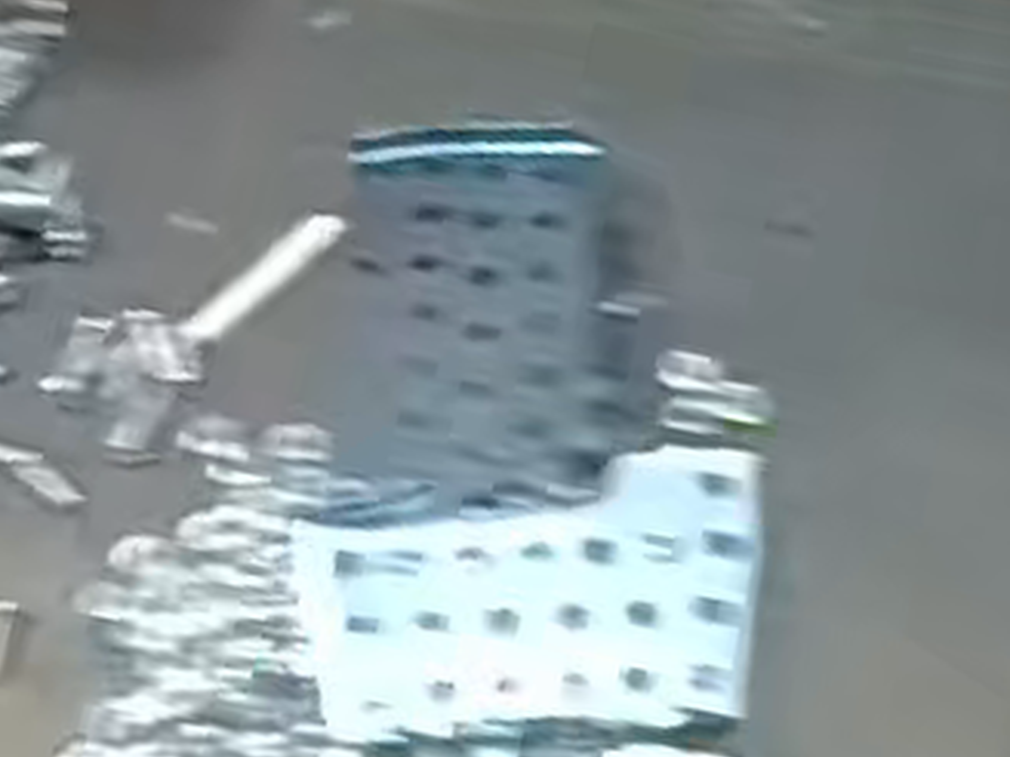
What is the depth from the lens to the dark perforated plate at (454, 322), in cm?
34.1
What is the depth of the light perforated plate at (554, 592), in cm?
32.3
